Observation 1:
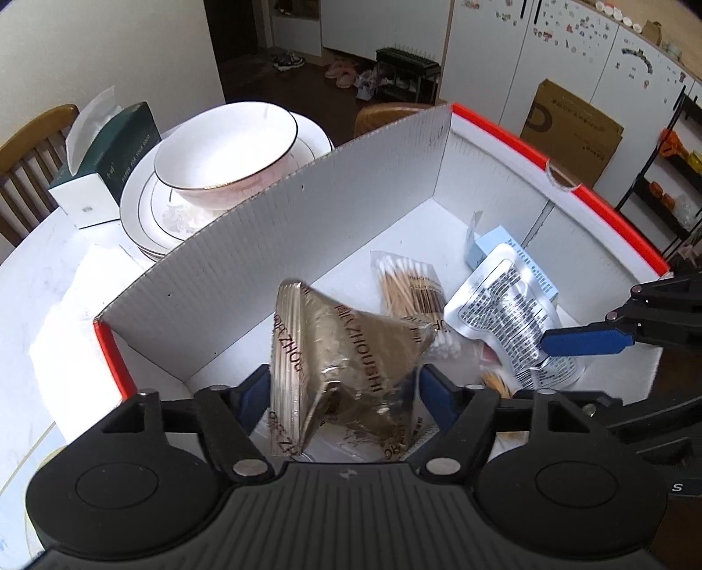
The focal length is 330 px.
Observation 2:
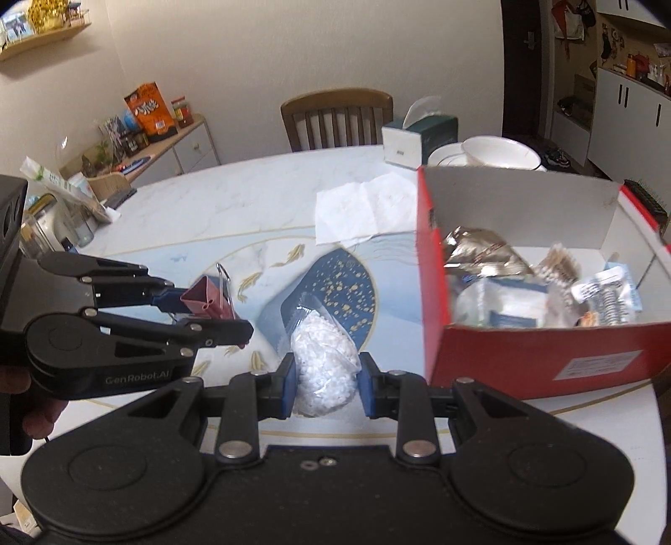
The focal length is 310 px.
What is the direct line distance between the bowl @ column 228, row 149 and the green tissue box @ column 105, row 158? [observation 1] ~5.9 inches.
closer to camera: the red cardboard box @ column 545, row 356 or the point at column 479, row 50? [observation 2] The red cardboard box @ column 545, row 356.
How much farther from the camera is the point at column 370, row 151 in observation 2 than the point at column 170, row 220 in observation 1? 14.2 inches.
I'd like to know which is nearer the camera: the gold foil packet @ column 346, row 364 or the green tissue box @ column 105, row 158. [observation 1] The gold foil packet.
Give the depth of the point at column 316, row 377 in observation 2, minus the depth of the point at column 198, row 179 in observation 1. -4.1 inches.
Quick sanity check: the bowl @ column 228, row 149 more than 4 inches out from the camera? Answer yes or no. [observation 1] Yes.
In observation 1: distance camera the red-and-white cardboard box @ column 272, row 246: ~7.6 inches.
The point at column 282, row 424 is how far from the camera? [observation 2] ~9.6 inches.
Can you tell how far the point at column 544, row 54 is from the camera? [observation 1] ~40.0 inches.
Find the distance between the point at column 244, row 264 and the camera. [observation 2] ~16.0 inches.
